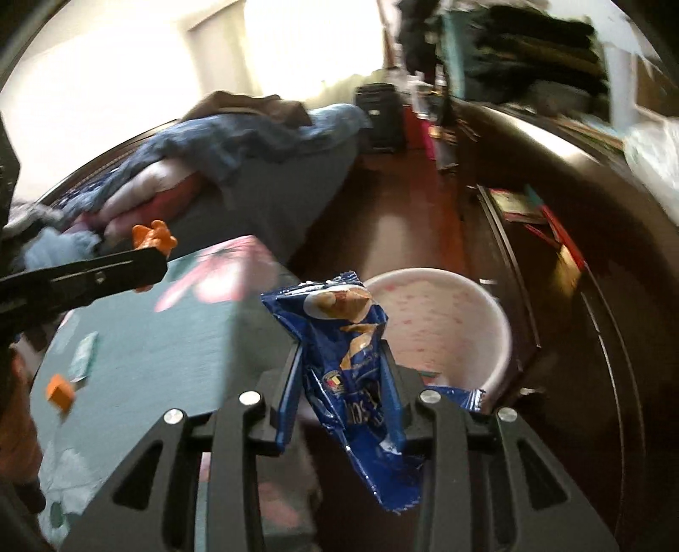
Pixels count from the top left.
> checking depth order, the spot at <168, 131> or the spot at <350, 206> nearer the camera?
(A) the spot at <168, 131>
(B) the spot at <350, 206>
A
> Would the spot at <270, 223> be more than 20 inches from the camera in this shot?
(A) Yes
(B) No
A
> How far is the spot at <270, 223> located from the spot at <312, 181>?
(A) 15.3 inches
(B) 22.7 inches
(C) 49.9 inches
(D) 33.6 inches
A
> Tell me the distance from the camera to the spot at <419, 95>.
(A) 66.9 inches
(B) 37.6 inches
A
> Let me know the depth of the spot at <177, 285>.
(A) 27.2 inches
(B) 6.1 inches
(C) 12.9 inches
C
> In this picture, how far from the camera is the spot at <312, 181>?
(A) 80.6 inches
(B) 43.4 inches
B
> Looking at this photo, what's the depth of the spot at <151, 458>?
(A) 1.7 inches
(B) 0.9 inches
A
